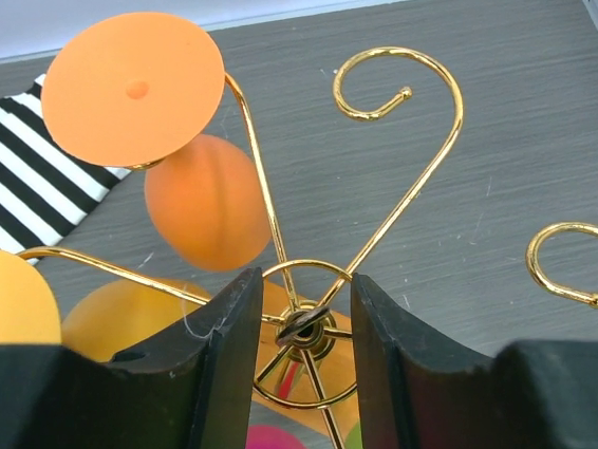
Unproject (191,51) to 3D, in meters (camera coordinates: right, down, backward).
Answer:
(-0.045, -0.072, -0.174)

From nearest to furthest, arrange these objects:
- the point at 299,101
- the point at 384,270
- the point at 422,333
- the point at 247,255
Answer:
1. the point at 422,333
2. the point at 247,255
3. the point at 384,270
4. the point at 299,101

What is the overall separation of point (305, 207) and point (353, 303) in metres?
0.382

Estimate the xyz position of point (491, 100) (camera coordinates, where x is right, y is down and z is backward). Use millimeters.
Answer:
(263, -168, -556)

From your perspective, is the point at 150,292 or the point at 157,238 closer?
the point at 150,292

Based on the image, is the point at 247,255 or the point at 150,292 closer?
the point at 150,292

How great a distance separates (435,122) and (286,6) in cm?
28.2

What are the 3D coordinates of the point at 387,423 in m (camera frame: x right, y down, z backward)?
(0.017, 0.038, -0.077)

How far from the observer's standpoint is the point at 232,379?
0.093 metres

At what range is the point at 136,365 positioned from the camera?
69 millimetres

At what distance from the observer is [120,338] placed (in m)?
0.210

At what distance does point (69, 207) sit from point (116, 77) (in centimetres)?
39.8

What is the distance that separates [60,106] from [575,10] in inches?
28.44

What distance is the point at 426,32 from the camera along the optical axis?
597 mm

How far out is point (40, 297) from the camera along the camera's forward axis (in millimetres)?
151

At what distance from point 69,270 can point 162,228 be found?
30.9cm

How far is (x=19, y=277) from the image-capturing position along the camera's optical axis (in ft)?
0.506

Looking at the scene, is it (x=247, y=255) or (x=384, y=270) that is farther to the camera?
(x=384, y=270)

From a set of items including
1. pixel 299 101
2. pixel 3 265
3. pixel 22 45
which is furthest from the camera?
pixel 22 45

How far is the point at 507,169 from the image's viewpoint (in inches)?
20.59

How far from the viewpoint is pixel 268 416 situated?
436 mm

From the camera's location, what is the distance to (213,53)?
174mm

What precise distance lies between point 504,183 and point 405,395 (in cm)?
52.0
